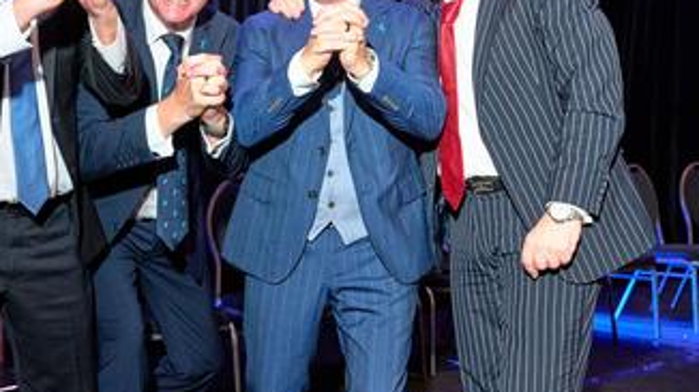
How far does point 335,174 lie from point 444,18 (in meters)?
0.48

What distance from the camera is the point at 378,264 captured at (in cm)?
217

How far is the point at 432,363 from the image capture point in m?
4.53

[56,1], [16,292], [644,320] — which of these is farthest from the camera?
[644,320]

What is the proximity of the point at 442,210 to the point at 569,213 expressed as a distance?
501mm

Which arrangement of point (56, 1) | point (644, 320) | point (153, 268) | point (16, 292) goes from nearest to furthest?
1. point (56, 1)
2. point (16, 292)
3. point (153, 268)
4. point (644, 320)

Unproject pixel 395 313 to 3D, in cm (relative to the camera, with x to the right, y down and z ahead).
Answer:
(11, 30, 218)

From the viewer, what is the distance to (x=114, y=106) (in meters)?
2.14

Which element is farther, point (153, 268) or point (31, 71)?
point (153, 268)

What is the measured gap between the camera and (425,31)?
2.18 m

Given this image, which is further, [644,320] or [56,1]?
[644,320]

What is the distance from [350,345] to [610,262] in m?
0.66

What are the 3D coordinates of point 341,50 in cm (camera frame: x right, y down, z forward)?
(-2, -32, 186)

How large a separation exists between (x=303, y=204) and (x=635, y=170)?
465cm

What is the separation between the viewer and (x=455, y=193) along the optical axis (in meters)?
2.14

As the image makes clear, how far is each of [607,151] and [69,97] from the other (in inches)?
49.1

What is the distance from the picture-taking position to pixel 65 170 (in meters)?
1.93

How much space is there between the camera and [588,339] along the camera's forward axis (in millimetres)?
2085

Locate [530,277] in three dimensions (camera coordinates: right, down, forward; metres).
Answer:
(0.40, 0.18, 2.01)

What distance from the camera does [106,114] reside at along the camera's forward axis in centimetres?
220

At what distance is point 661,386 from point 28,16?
12.9 ft

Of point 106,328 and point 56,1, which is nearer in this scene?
point 56,1

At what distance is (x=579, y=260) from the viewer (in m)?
1.98
